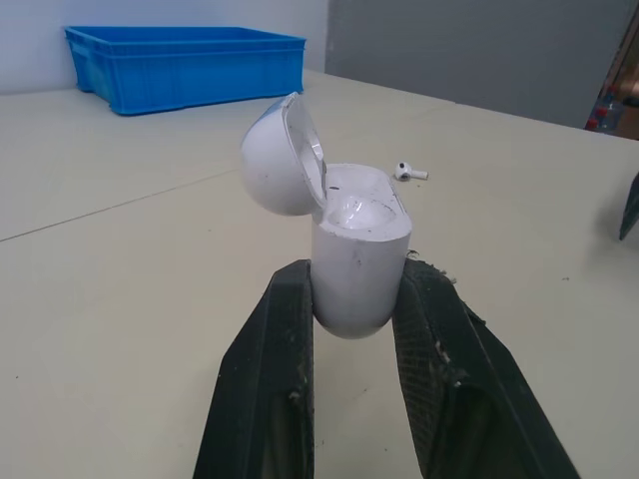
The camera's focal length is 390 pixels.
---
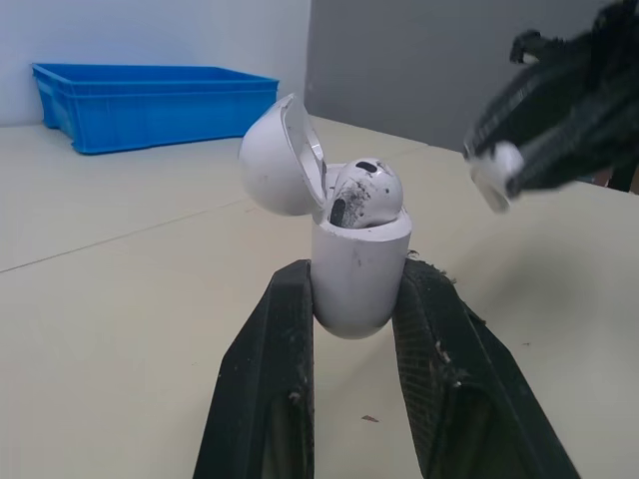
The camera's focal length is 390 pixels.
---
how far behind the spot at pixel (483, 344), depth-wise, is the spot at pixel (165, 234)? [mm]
246 millimetres.
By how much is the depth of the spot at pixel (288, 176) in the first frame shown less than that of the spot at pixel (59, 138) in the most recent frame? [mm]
446 millimetres.
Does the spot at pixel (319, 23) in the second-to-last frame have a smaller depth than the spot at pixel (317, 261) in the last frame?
No.
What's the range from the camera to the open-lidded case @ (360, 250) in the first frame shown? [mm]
75 millimetres.
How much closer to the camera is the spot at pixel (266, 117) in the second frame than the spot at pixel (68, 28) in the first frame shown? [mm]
443 millimetres.
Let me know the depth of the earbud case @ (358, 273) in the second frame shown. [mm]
75 millimetres.
